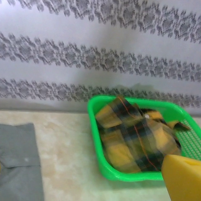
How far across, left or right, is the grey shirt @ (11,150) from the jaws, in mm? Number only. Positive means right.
-165
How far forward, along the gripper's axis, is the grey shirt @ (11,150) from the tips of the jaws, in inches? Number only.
9
